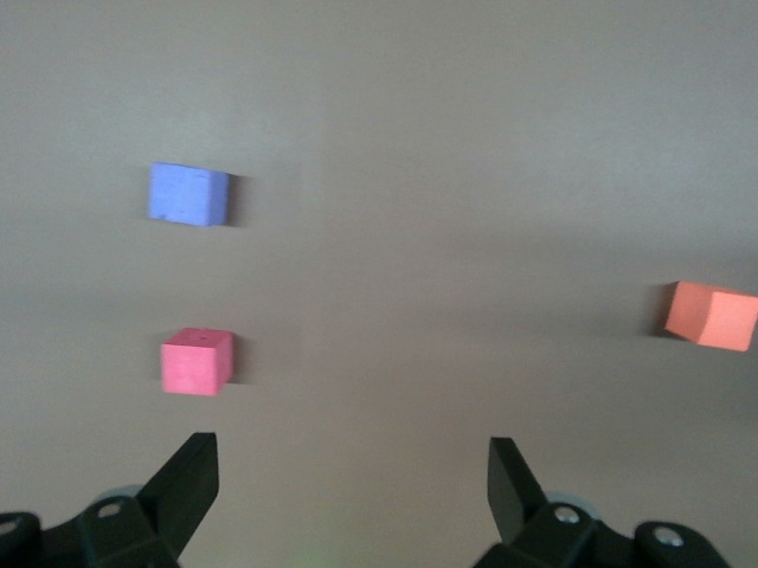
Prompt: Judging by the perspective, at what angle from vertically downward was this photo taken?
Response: ~12°

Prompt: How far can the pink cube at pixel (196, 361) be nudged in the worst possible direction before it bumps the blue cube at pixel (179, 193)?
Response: ~5.1 inches

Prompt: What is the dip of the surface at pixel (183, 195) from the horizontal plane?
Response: ~1°

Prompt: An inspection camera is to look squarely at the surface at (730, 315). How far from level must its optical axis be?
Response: ~87°

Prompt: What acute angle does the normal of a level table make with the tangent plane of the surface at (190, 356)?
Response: ~89°

